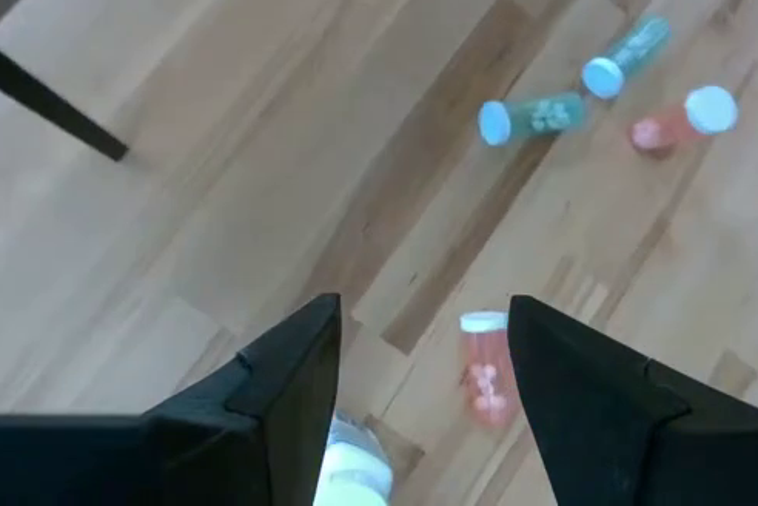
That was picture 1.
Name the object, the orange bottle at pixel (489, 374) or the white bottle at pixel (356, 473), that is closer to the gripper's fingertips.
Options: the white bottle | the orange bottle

the white bottle

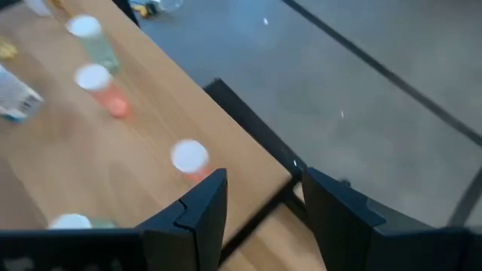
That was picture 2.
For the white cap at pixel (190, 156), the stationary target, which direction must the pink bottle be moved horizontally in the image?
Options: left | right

right

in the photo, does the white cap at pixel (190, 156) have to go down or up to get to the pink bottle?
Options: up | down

up

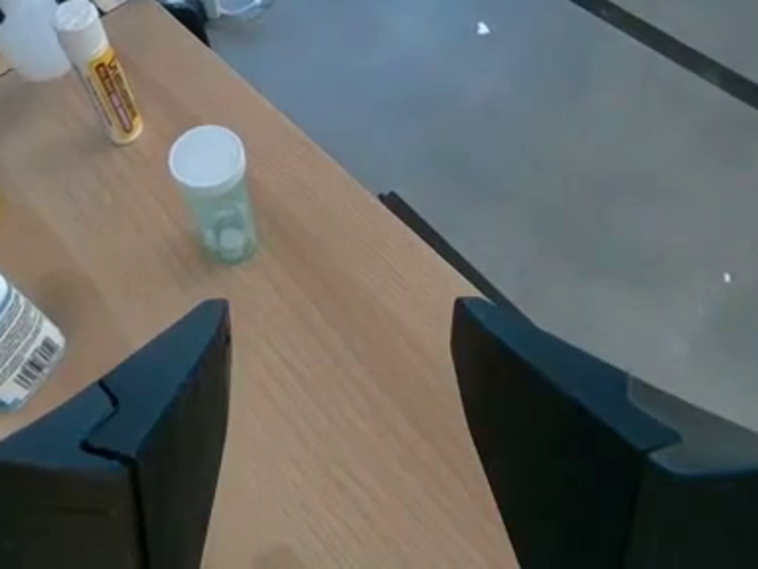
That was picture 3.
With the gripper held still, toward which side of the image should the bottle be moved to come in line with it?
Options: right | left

right

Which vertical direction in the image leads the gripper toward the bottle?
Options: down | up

up

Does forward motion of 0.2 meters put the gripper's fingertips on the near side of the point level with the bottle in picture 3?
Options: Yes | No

No

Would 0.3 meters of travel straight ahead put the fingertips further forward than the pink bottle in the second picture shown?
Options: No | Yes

Yes

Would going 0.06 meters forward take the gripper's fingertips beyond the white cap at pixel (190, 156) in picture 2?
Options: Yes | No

No

